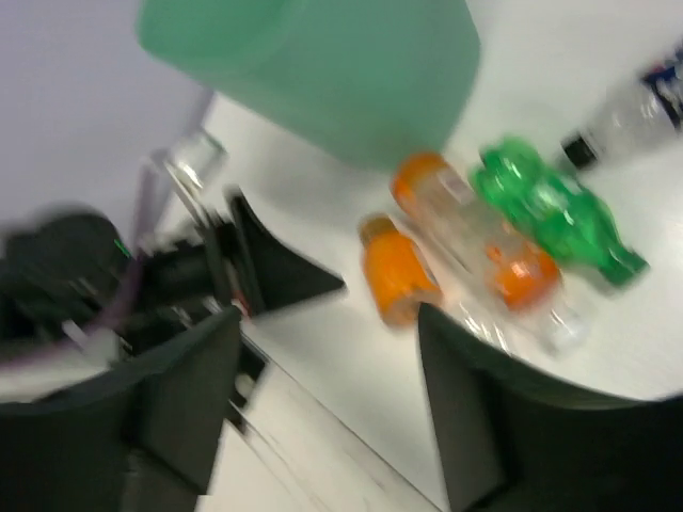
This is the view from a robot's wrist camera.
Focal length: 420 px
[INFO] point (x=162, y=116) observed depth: 27.3 inches
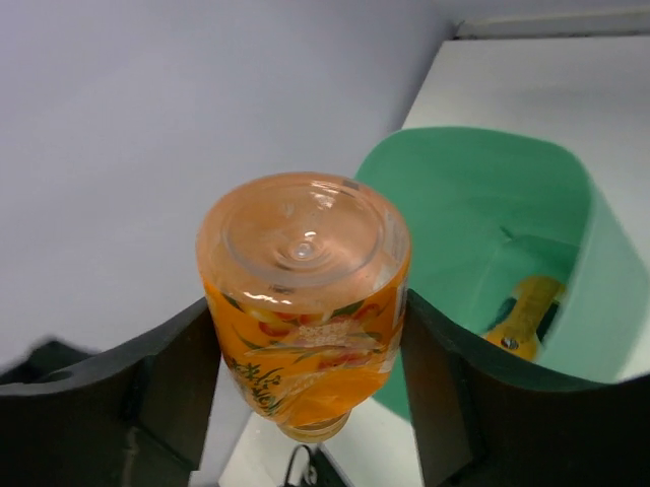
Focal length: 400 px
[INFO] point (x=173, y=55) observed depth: 19.4 inches
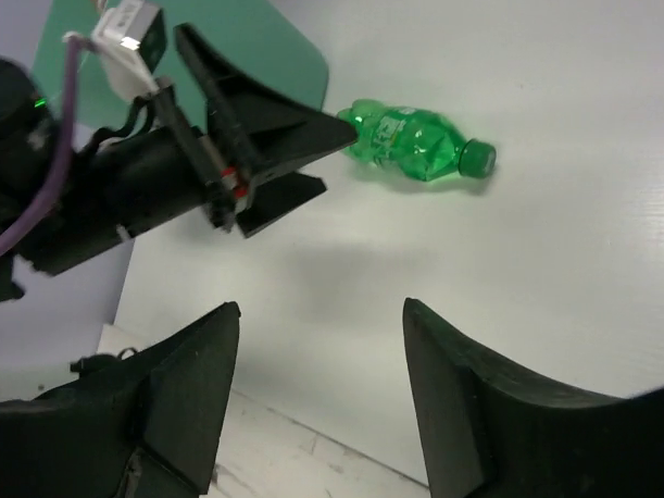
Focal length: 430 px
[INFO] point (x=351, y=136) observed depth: 10.7 inches
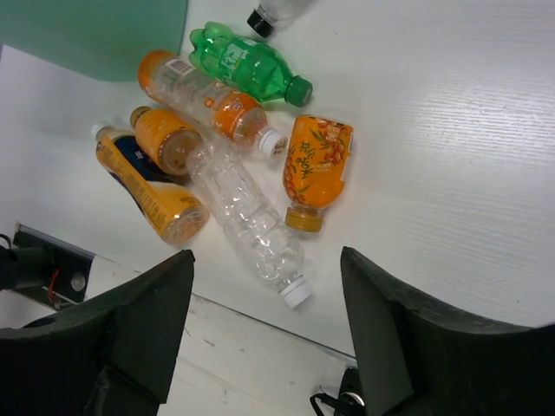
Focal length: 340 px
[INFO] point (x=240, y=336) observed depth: 16.6 inches
